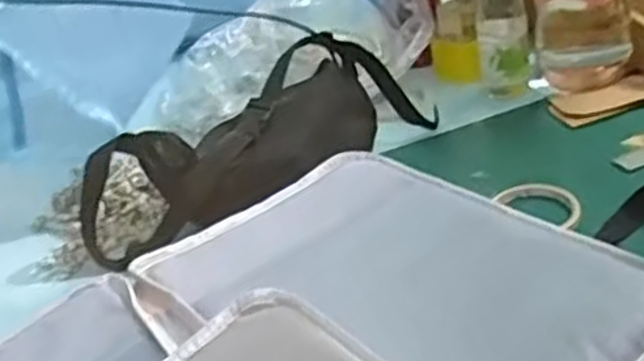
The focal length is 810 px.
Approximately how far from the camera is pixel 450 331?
18.48 inches

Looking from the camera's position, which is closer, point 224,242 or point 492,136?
point 224,242

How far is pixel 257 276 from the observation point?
1.762ft

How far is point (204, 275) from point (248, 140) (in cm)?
25.5

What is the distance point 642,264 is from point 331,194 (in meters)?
0.230

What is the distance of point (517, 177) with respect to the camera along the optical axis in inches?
32.52

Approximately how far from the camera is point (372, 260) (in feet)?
1.701

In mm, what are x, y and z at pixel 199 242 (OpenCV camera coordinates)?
(-89, 45, 601)

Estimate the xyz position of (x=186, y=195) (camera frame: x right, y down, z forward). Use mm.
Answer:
(-130, 14, 790)

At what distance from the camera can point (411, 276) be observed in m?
0.503

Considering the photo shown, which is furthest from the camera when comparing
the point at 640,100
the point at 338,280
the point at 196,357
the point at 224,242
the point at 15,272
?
the point at 640,100

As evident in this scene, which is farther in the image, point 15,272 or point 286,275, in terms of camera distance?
point 15,272

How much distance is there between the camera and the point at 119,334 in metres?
0.513

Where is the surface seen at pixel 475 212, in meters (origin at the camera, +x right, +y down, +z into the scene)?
(0.104, 0.022, 0.543)

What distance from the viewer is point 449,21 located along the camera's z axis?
104.8cm

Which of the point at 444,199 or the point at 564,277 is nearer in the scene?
the point at 564,277

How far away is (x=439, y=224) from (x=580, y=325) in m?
0.112

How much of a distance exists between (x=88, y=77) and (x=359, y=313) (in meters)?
0.589

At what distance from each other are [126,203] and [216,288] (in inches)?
14.43

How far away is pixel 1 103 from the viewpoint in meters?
0.821

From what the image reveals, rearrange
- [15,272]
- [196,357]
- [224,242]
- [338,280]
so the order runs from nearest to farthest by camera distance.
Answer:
[196,357]
[338,280]
[224,242]
[15,272]

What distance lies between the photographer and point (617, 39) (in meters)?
0.930

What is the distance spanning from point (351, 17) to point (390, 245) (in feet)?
1.997
